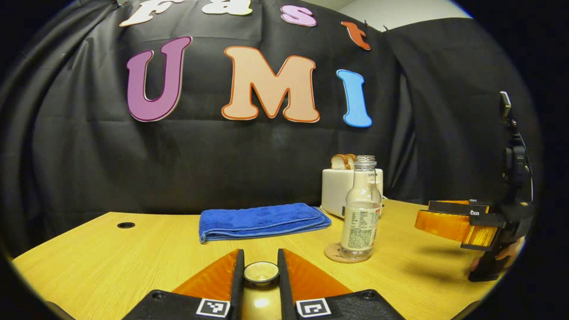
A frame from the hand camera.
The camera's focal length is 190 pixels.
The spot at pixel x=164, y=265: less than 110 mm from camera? no
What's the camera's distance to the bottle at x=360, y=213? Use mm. approximately 261 mm
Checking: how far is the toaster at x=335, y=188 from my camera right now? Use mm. approximately 553 mm
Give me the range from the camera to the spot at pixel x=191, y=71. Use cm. approximately 51.1 cm
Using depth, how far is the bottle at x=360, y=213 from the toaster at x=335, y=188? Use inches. approximately 11.6 in
